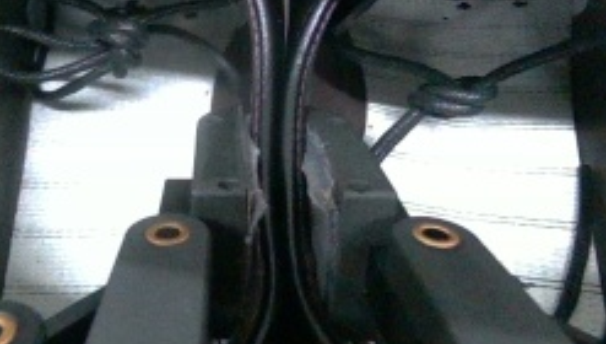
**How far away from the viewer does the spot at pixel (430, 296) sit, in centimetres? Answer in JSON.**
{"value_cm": 6.5}

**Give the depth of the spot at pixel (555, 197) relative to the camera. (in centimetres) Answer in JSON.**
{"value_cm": 21.0}

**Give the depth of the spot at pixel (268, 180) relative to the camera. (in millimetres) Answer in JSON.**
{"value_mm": 98}

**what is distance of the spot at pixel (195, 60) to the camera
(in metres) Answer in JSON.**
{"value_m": 0.232}

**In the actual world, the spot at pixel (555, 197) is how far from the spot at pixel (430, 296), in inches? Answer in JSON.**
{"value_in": 6.4}

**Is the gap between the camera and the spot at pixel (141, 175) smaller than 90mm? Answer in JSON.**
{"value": false}

